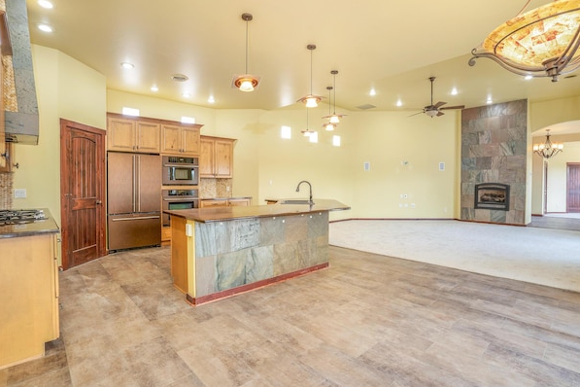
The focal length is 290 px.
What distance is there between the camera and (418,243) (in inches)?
237

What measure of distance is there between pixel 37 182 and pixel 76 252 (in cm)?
118

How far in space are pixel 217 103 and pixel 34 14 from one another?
383 centimetres

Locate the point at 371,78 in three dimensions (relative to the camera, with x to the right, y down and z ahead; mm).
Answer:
(1506, -2124, 5255)

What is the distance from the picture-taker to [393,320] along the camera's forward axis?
8.93ft

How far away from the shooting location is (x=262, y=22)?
11.4 ft

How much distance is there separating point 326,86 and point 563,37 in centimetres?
406

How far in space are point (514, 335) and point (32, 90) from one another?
5.01m

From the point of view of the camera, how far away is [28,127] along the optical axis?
269cm

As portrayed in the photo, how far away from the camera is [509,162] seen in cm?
855

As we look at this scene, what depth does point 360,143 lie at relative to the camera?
9.63m

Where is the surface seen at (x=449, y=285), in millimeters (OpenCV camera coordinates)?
(2020, 1162, 3626)

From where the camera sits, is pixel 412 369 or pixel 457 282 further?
pixel 457 282

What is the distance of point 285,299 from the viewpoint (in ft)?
10.6

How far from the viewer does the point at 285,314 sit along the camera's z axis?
9.38ft

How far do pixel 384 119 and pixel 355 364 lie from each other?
8813 mm

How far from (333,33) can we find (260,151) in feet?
14.5

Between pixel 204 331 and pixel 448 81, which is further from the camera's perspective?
pixel 448 81

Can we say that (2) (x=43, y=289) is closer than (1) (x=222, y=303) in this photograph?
Yes

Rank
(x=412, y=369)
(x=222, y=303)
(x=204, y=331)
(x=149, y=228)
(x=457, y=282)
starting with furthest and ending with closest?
(x=149, y=228)
(x=457, y=282)
(x=222, y=303)
(x=204, y=331)
(x=412, y=369)

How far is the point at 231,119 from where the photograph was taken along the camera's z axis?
7.56 meters

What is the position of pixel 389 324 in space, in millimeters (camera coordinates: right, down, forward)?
(917, 1208, 2649)

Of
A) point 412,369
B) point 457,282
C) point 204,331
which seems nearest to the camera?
point 412,369
